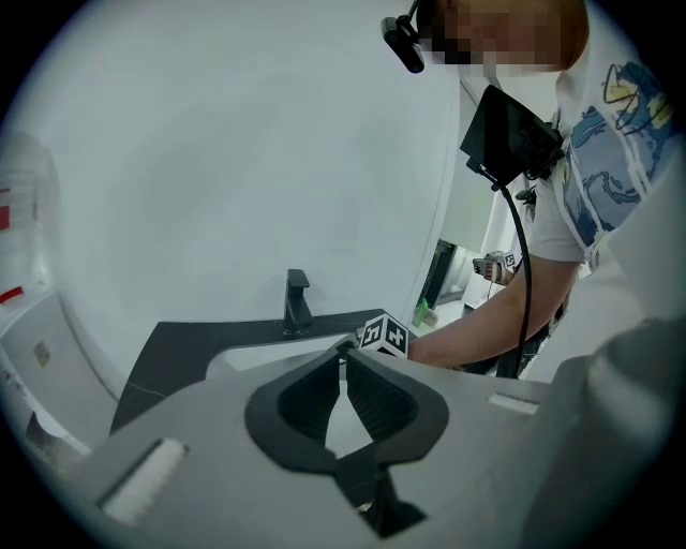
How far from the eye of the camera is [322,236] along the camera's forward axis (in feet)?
1.572

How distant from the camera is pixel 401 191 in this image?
1.835 feet

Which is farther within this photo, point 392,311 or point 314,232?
point 392,311

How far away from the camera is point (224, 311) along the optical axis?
410mm

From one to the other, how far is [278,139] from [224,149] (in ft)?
0.445

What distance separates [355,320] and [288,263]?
0.330m

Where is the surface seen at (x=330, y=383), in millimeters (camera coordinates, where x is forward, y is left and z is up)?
(93, 9, -72)

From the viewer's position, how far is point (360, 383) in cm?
8.6

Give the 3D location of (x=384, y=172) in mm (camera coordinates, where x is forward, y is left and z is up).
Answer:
(498, -137, 348)

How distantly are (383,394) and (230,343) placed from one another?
1.471ft

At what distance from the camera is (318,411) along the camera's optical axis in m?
0.079

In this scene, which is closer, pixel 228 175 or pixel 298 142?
pixel 228 175

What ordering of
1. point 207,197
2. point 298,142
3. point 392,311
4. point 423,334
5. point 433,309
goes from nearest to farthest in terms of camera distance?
1. point 207,197
2. point 298,142
3. point 392,311
4. point 423,334
5. point 433,309

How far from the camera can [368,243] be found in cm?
57.1

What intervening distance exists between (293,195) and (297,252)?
16.0cm

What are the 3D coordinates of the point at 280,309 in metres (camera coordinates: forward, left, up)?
(0.495, 0.207, -0.118)

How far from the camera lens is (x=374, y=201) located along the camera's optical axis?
52.2 cm

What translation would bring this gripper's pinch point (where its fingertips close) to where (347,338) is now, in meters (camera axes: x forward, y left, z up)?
(0.269, 0.000, -0.107)

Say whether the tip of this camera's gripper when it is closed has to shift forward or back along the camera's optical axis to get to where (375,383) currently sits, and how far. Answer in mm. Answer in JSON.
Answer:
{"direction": "back", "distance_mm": 36}

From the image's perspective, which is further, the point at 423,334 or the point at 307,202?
the point at 423,334

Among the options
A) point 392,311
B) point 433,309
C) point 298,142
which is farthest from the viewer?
point 433,309

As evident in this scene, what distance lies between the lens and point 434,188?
2.108 ft

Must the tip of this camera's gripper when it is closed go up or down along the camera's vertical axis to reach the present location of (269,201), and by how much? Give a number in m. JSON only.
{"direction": "up", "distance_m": 0.240}

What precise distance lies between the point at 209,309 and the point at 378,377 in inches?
20.46

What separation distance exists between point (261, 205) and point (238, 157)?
0.136 meters

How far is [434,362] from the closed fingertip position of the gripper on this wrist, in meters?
0.248

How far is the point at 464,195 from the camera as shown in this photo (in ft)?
3.736
